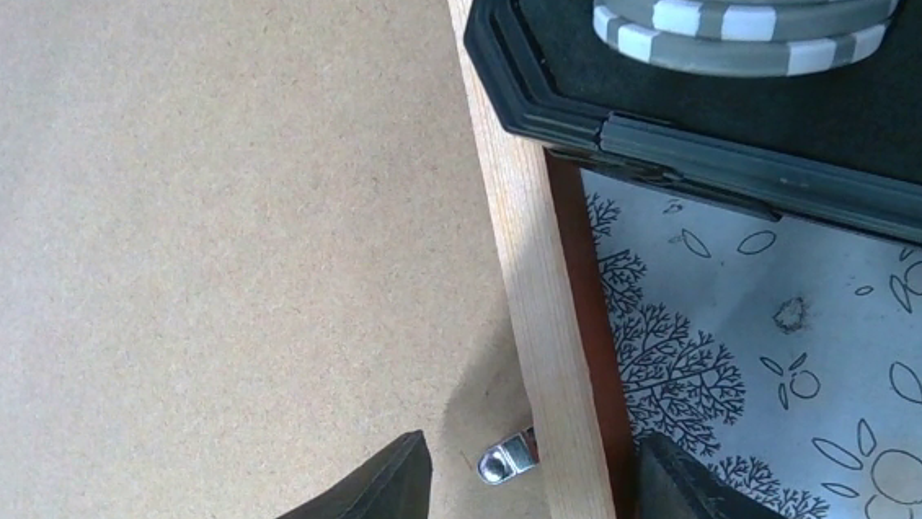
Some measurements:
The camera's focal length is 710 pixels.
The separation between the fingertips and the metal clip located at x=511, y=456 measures 0.4 inches.
